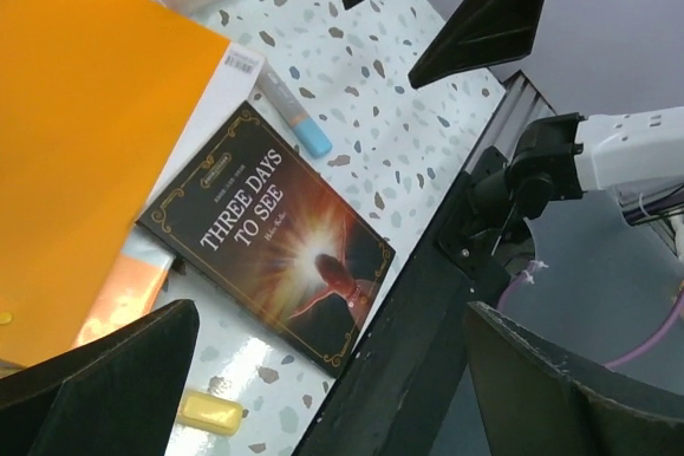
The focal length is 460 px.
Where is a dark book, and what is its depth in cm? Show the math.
Pixel: (248, 214)
Edge pixels: (190, 161), (370, 308)
Size in the image = √((370 − 190)² + (308 − 161)²) = 232 px
True size ≈ 20.5 cm
Distance = focal length × true size ÷ size in the image = 460 × 20.5 ÷ 232 = 40.6 cm
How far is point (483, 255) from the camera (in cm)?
54.5
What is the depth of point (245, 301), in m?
0.354
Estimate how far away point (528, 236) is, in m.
0.605
